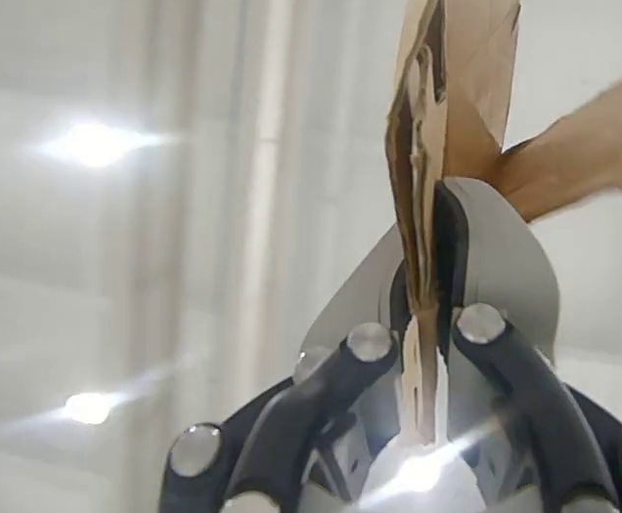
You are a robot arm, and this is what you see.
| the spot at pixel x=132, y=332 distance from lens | 177.2 in |
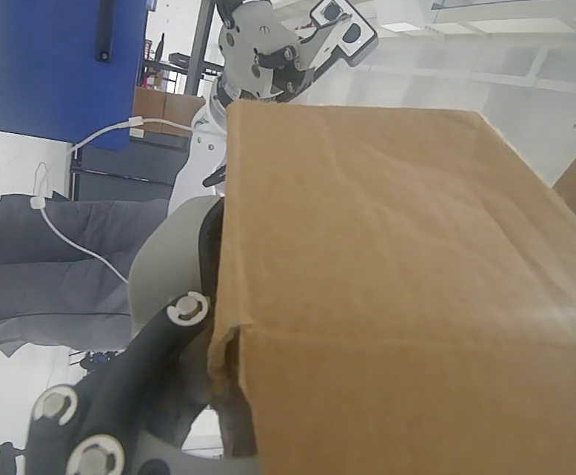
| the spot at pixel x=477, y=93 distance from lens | 225.2 in |
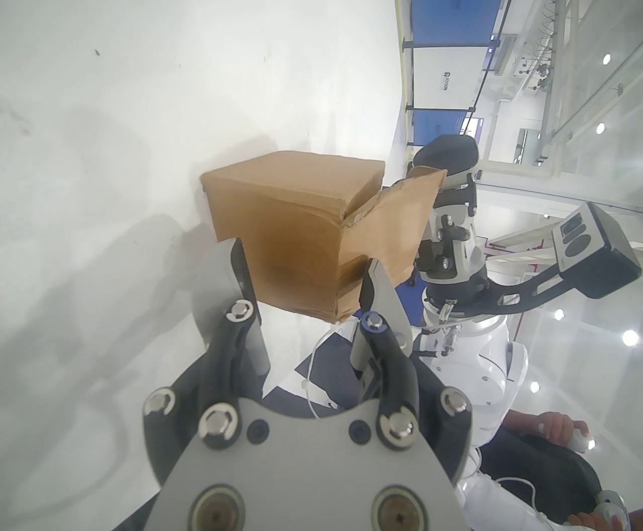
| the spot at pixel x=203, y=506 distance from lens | 1.8 in |
